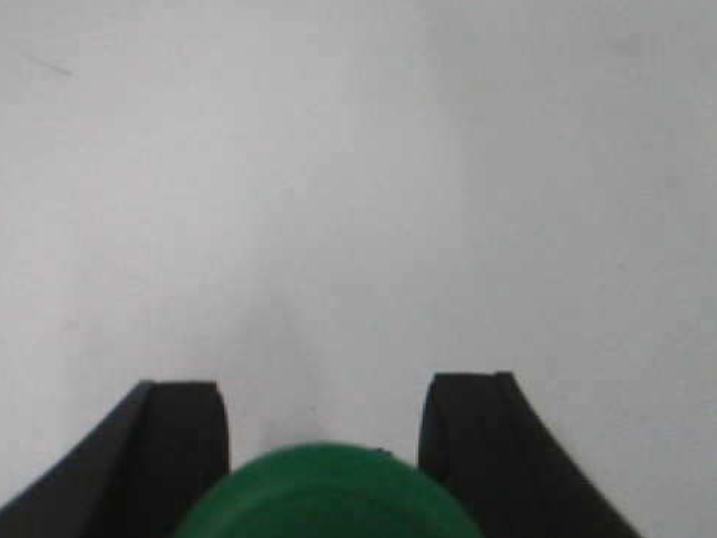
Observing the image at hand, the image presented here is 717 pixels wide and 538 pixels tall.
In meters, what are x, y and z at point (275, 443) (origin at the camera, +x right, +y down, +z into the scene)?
(-0.019, 0.040, 0.171)

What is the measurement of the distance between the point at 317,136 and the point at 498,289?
5.8cm

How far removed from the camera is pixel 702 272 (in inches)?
6.84

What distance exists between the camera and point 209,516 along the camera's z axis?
0.072 meters

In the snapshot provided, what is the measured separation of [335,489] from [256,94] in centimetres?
13.0

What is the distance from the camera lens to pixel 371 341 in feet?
0.589

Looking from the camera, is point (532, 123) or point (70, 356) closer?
point (70, 356)

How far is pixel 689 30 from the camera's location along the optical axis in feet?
0.632

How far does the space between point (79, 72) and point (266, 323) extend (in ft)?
0.266

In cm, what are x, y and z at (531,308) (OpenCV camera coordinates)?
(4.1, 0.9, 17.8)

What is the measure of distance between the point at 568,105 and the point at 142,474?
141mm

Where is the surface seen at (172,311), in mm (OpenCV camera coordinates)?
(-43, 10, 170)

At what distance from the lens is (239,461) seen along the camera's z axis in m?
0.183

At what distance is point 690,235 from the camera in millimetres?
176

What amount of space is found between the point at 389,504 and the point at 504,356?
0.109 m

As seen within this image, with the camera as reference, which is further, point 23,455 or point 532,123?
point 532,123

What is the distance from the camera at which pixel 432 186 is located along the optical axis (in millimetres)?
183

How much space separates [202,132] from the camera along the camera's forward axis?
0.182 meters

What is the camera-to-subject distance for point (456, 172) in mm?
183

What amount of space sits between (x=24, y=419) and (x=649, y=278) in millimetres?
143
